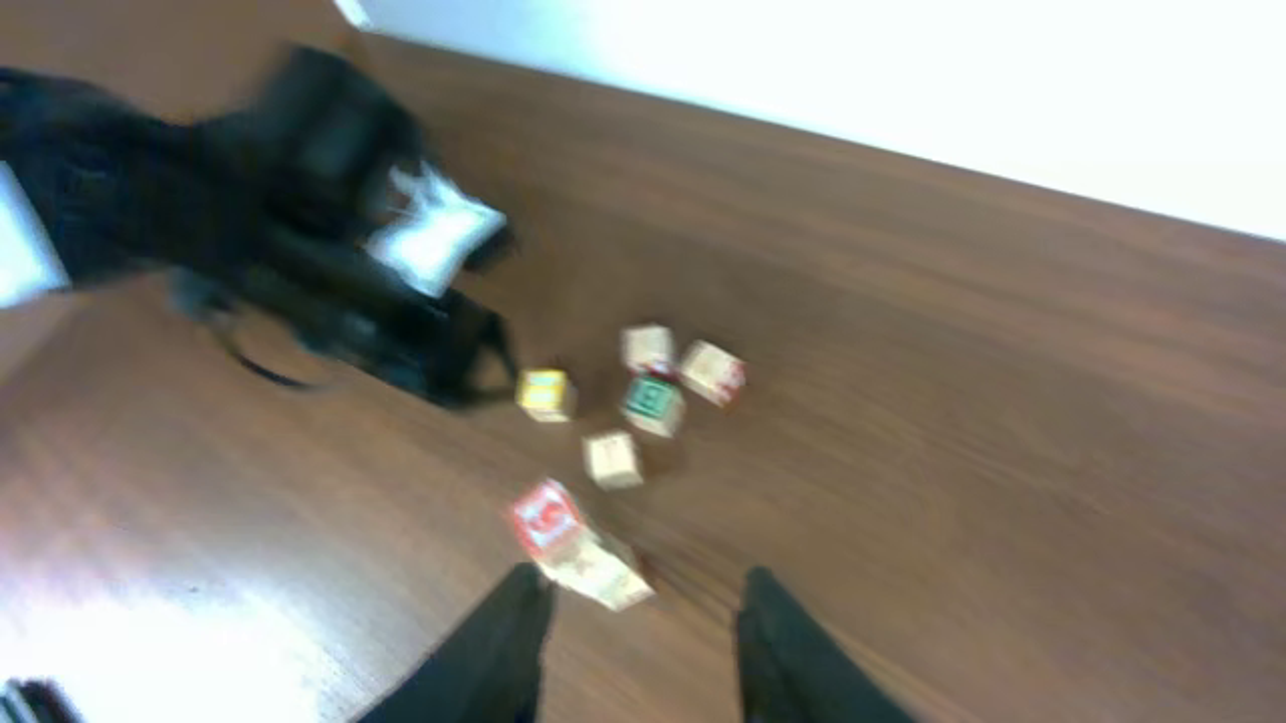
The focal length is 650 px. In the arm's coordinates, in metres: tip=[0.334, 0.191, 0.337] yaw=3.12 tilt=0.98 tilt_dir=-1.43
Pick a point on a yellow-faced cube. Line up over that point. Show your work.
Yellow-faced cube: at (547, 392)
Spot straight below the gripper: (775, 710)
Offset right in the image ≈ -0.151 m
Offset up in the image ≈ 0.215 m
Image right, in the arm's axes = (cos(yaw), sin(yaw)) = (cos(3.12), sin(3.12)) = (-1.000, 0.022)
Image up, in the arm's axes = (-sin(yaw), cos(yaw)) = (-0.022, -1.000)
Move = offset right · image right + offset up · image up = -0.151 · (-1.000, 0.022) + 0.215 · (-0.022, -1.000) = (0.146, -0.218) m
Target = tip + move = (0.334, 0.191) + (0.146, -0.218) = (0.480, -0.027) m
Length of the move = √(0.146² + (-0.218)²) = 0.262 m
Already lined up (within 0.02 m)? 0.262 ≥ 0.02, so no
